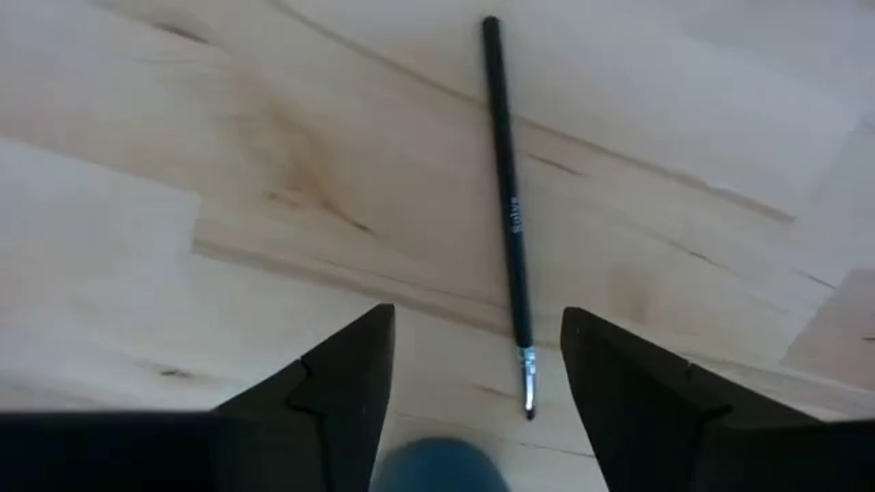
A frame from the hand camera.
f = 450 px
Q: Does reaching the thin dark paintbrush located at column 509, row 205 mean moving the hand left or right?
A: right
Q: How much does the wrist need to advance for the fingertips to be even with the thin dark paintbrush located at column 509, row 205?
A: 3.9 cm
